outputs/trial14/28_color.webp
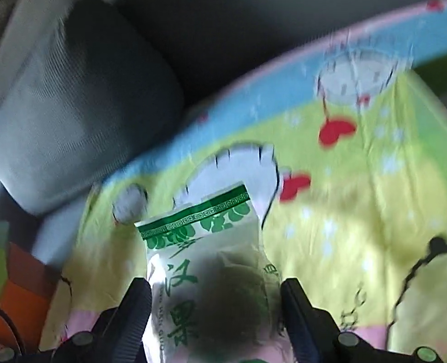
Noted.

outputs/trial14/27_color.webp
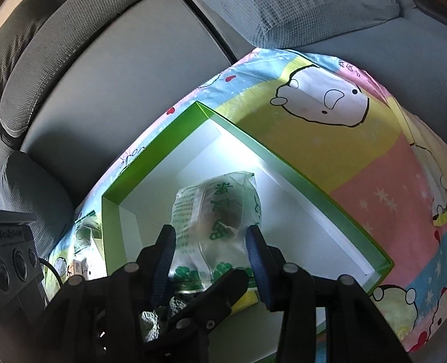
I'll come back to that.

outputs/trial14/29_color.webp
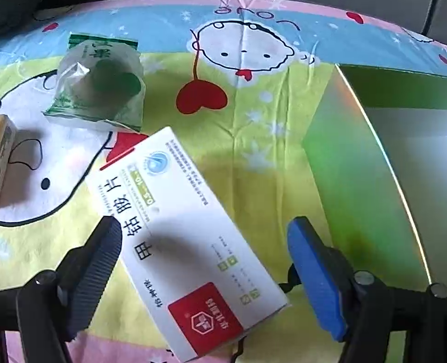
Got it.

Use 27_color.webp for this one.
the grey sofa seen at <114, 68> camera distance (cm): 42.7
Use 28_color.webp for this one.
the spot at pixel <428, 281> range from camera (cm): 13.2
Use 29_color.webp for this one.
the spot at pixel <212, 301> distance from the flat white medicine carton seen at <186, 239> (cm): 3.0
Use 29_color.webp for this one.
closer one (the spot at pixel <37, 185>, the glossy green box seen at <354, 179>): glossy green box seen at <354, 179>
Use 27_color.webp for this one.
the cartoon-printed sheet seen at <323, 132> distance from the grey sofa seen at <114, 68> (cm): 54.4
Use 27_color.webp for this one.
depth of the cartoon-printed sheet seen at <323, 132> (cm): 22.1
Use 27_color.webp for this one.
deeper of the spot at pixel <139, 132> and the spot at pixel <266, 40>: spot at pixel <139, 132>
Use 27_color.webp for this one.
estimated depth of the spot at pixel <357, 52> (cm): 26.5
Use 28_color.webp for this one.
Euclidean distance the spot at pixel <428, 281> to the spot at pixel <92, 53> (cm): 53.9
